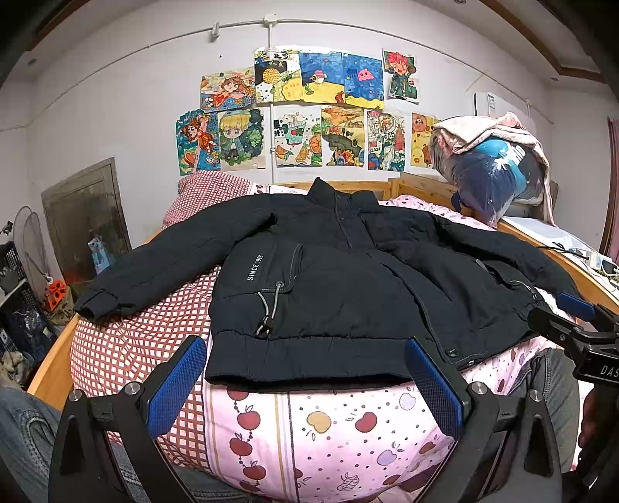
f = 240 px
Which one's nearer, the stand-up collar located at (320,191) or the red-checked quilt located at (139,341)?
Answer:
It looks like the red-checked quilt is nearer.
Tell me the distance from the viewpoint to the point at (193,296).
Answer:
That's 0.281 m.
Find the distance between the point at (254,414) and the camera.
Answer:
I'd estimate 0.162 m.
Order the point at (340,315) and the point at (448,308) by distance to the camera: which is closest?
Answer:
The point at (340,315).
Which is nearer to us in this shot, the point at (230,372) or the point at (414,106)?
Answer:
The point at (230,372) is closest.
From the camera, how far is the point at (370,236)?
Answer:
I'd say 0.551 m.
